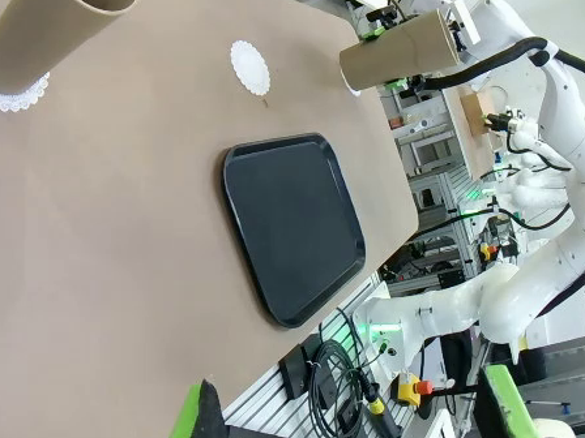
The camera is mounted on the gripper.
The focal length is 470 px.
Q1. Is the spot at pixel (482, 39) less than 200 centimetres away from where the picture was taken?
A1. yep

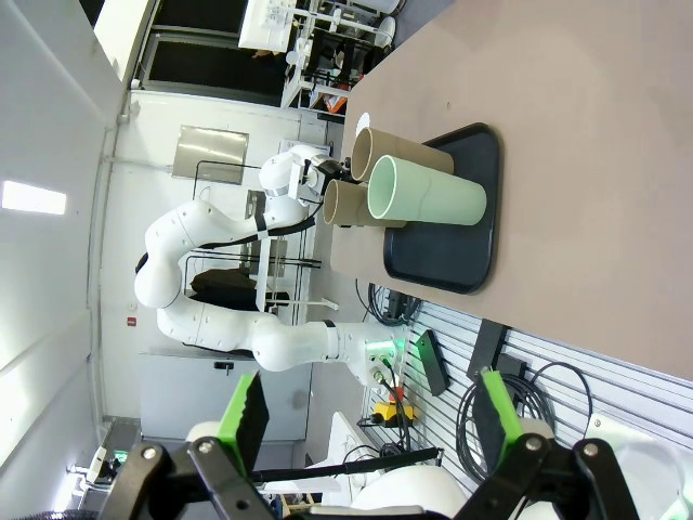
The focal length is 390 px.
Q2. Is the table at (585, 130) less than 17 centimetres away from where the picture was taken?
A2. nope

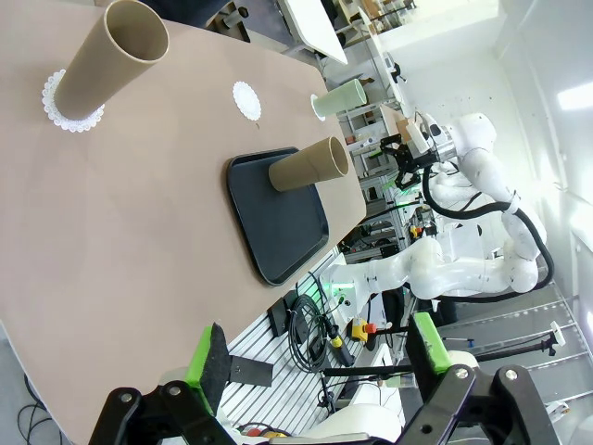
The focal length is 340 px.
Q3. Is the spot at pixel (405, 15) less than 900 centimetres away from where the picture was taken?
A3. yep

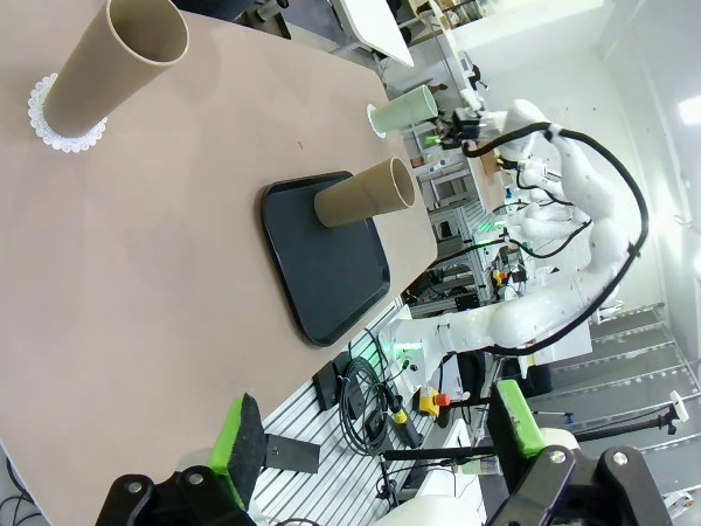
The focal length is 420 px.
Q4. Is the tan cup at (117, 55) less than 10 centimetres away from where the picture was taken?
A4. nope

